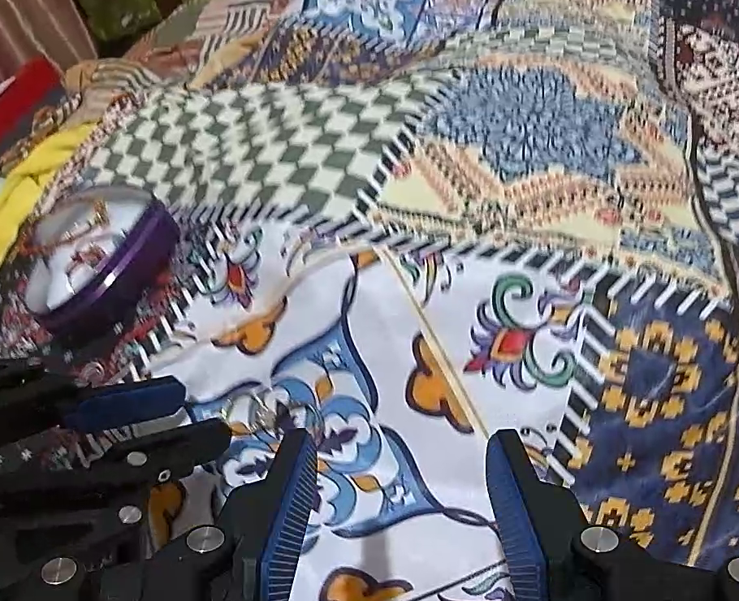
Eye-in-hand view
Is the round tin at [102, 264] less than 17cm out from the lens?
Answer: no
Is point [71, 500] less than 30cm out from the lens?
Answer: yes
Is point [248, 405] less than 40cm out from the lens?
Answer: yes
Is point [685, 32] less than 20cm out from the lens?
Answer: no
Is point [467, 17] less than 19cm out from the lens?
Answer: no
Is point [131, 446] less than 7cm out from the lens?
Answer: no
